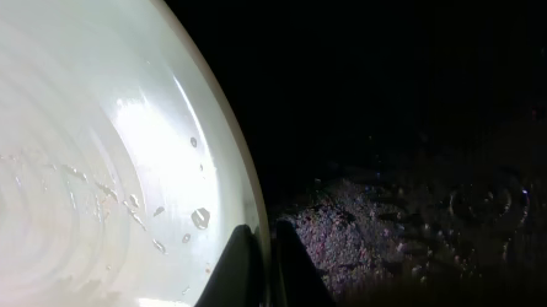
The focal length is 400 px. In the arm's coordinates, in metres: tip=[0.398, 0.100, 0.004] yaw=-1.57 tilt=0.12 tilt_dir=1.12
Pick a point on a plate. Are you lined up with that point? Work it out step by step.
Plate: at (10, 135)
Where the gripper would land: (258, 219)
Gap right in the image ≈ -0.067 m
Gap up in the image ≈ 0.020 m
Image right, in the arm's axes = (cos(yaw), sin(yaw)) = (cos(-1.57), sin(-1.57)) = (0.001, -1.000)
Image up, in the arm's axes = (-sin(yaw), cos(yaw)) = (1.000, 0.001)
Move = gap right × image right + gap up × image up = -0.067 × (0.001, -1.000) + 0.020 × (1.000, 0.001) = (0.020, 0.067) m
New position = tip + move = (0.398, 0.100) + (0.020, 0.067) = (0.418, 0.167) m
Length of the move = √(0.020² + 0.067²) = 0.070 m
Lined up (within 0.02 m)? 0.070 ≥ 0.02, so no
